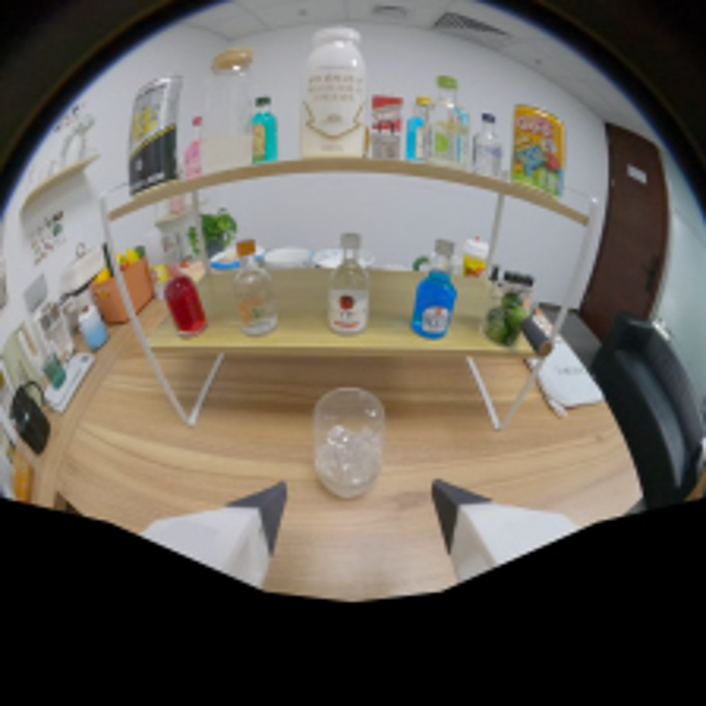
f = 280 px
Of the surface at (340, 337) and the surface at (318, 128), the surface at (340, 337) is lower.
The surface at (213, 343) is 15.9 centimetres above the table.
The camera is 32.3 centimetres above the table.
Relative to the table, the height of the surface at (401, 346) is 15.9 centimetres.
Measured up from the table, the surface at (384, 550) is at 0.0 centimetres.
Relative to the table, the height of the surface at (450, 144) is 35.0 centimetres.
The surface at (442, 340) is 15.9 centimetres above the table.
